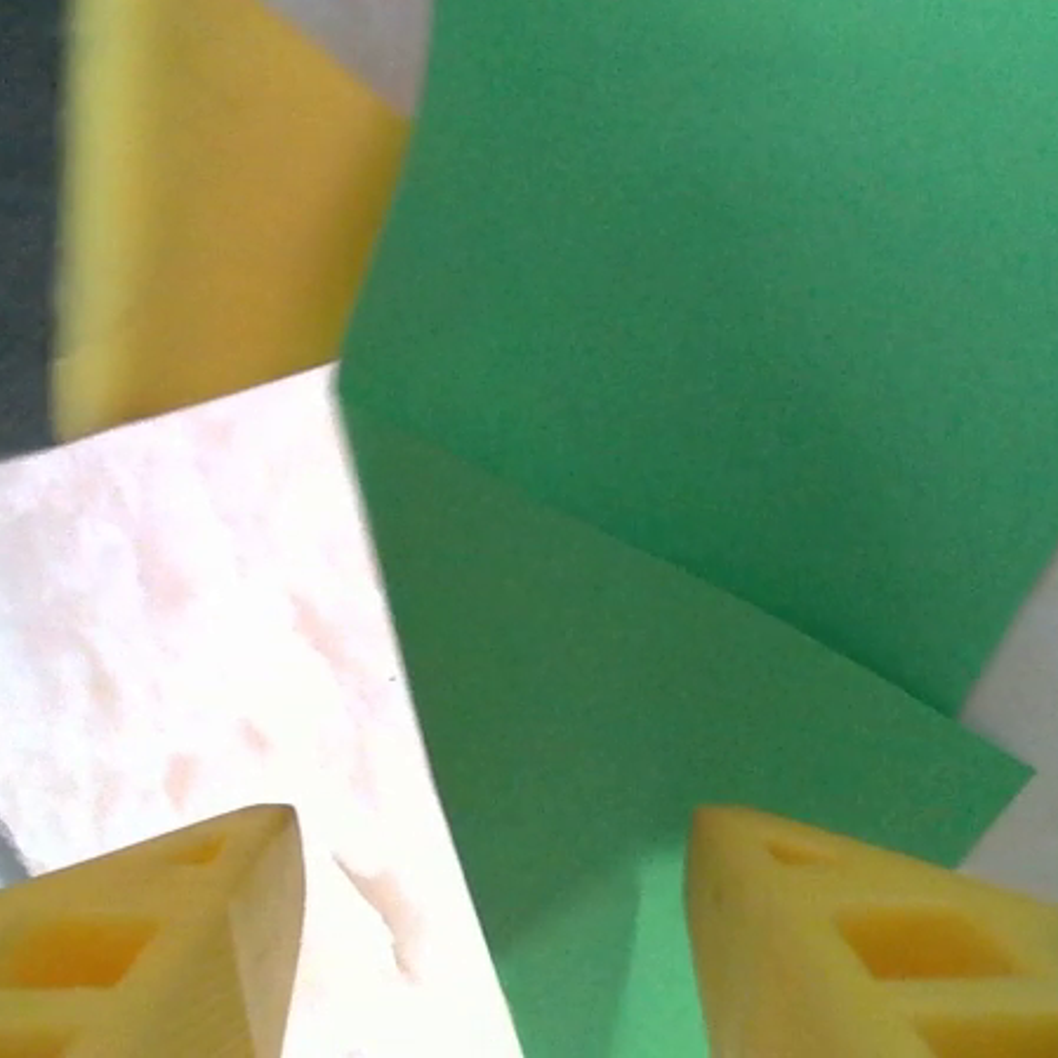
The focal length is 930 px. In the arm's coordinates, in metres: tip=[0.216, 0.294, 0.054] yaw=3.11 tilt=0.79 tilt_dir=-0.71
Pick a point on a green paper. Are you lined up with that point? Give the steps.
Green paper: pixel (807, 246)
Spot straight below the gripper: (688, 761)
Error right in the image ≈ 0.018 m
Error up in the image ≈ 0.069 m
Image right, in the arm's axes = (cos(yaw), sin(yaw)) = (cos(3.11), sin(3.11)) = (-1.000, 0.032)
Image up, in the arm's axes = (-sin(yaw), cos(yaw)) = (-0.032, -1.000)
Move = error right × image right + error up × image up = 0.018 × (-1.000, 0.032) + 0.069 × (-0.032, -1.000) = (-0.020, -0.068) m
New position = tip + move = (0.216, 0.294) + (-0.020, -0.068) = (0.196, 0.226) m
Length of the move = √((-0.020)² + (-0.068)²) = 0.071 m
Lined up (within 0.02 m)? 0.071 ≥ 0.02, so no
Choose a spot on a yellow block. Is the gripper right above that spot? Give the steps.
Yellow block: pixel (177, 43)
Spot straight below the gripper: (688, 761)
Error right in the image ≈ 0.001 m
Error up in the image ≈ 0.068 m
Image right, in the arm's axes = (cos(yaw), sin(yaw)) = (cos(3.11), sin(3.11)) = (-1.000, 0.032)
Image up, in the arm's axes = (-sin(yaw), cos(yaw)) = (-0.032, -1.000)
Move = error right × image right + error up × image up = 0.001 × (-1.000, 0.032) + 0.068 × (-0.032, -1.000) = (-0.003, -0.068) m
New position = tip + move = (0.216, 0.294) + (-0.003, -0.068) = (0.213, 0.226) m
Length of the move = √((-0.003)² + (-0.068)²) = 0.068 m
Lined up (within 0.02 m)? 0.068 ≥ 0.02, so no
